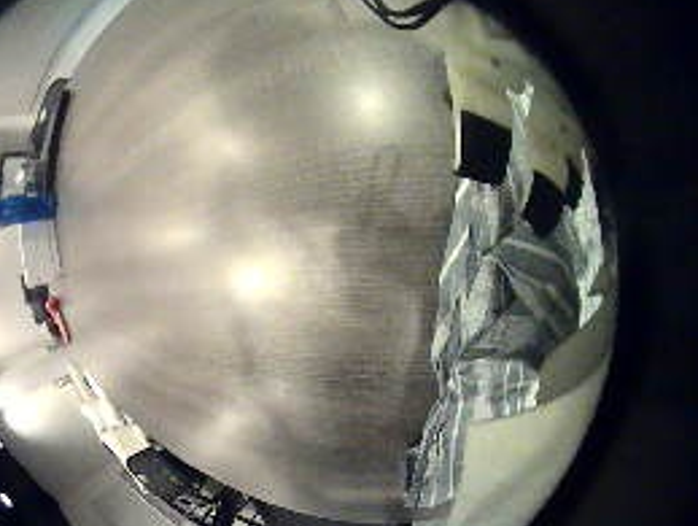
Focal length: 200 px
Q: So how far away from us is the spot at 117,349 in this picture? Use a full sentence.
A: The photo places the spot at 117,349 at a depth of 15.2 cm.
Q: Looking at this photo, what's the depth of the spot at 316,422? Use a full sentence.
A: From the viewpoint of this photo, the spot at 316,422 is 13.8 cm away.
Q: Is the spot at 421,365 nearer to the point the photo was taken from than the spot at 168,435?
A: Yes
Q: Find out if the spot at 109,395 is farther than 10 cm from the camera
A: Yes
